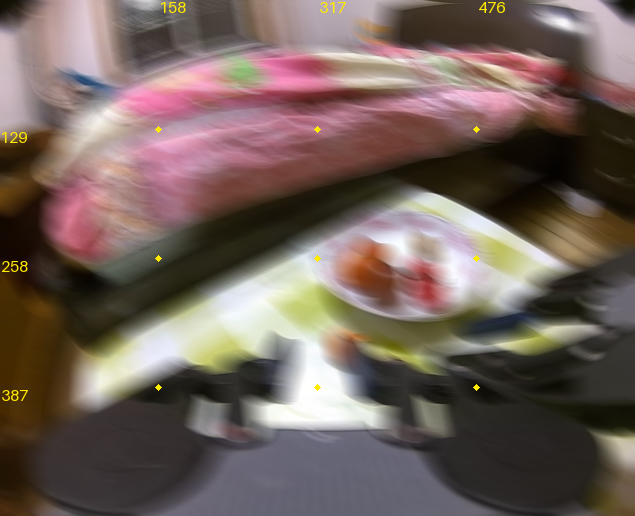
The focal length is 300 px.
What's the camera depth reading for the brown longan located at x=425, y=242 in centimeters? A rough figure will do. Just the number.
33
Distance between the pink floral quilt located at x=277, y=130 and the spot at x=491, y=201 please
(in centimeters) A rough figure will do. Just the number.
95
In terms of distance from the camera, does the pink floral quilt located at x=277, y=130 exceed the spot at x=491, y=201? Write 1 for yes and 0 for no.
0
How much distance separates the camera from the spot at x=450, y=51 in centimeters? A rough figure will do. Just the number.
112
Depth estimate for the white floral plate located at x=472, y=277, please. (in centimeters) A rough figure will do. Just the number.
29
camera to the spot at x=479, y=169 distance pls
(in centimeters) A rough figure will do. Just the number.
57
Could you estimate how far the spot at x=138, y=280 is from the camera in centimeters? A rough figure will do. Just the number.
30
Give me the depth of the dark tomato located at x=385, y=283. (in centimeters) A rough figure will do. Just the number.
28
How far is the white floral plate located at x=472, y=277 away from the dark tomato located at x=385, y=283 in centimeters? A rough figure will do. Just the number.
10
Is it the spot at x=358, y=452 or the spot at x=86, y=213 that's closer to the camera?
spot at x=358, y=452
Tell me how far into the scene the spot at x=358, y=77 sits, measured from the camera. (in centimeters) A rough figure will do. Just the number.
42
